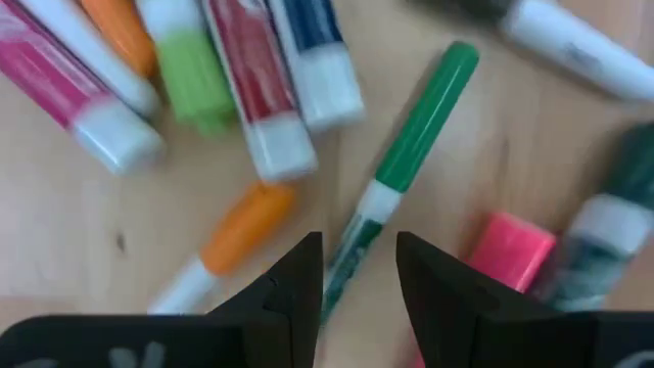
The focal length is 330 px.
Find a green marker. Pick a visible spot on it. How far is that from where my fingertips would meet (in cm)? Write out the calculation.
Where the fingertips would meet: at (359, 242), depth ≈ 10.9 cm
Green marker: at (406, 166), depth ≈ 10.2 cm
Forward = object depth - fingertip depth = 10.2 - 10.9 = -0.7 cm
Right of the fingertips ≈ 1.4 cm
Down from the fingertips ≈ -2.5 cm
Distance = √(forward² + right² + down²) = √((-0.7)² + 1.4² + (-2.5)²) = 2.9 cm
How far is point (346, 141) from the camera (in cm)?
10.8
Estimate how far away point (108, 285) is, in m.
0.12
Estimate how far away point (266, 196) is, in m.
0.11
